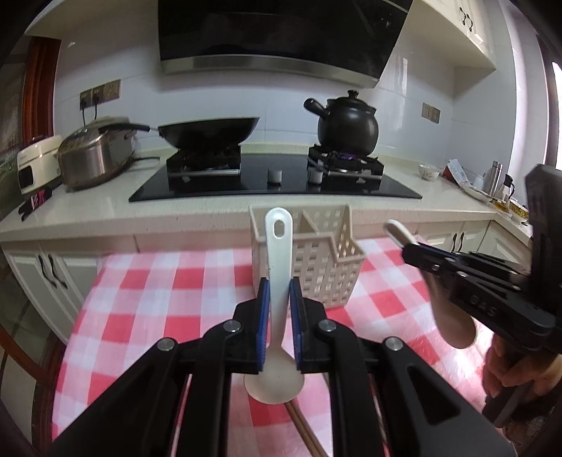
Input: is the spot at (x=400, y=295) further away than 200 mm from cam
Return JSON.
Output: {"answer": true}
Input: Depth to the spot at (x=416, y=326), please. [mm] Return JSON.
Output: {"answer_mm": 283}
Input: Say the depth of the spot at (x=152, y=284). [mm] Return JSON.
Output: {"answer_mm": 332}
